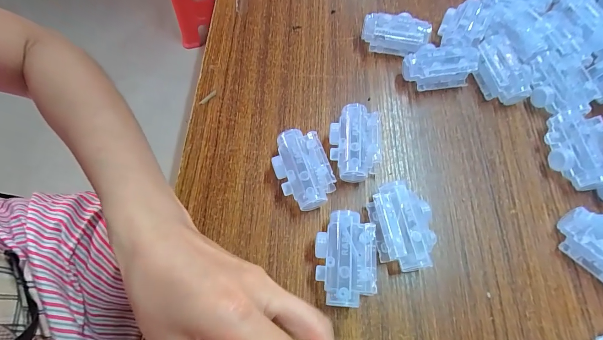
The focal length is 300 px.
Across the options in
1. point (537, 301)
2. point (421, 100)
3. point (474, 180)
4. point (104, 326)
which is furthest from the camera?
point (104, 326)

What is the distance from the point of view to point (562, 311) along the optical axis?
23.4cm

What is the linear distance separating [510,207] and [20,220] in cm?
49.8

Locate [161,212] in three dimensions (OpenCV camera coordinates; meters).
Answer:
(-0.091, 0.028, 0.197)

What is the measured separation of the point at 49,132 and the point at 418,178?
1.358 meters

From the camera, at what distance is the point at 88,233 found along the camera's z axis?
1.098 feet

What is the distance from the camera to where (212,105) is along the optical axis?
0.303 metres

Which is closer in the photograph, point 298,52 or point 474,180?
point 474,180

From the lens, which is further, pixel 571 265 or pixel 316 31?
pixel 316 31

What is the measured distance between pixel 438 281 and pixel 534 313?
75 mm

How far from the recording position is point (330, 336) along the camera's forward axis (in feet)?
0.553

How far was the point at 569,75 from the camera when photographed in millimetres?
290

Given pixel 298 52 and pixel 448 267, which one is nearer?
pixel 448 267

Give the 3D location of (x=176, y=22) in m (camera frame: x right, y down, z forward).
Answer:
(-0.464, -0.549, 1.126)

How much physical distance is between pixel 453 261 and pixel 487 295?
3.4 cm

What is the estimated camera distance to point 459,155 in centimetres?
28.5

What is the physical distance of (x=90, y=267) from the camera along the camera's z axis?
32.8 centimetres

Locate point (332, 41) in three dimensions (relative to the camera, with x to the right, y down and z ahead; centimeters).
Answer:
(3.5, -14.3, 33.7)

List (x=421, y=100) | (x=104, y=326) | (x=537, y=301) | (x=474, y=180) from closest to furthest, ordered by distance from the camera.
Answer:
(x=537, y=301), (x=474, y=180), (x=421, y=100), (x=104, y=326)

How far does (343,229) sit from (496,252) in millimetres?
133

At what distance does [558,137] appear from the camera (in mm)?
272

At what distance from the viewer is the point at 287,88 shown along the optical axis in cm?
31.3

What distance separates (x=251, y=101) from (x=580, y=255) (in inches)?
12.42
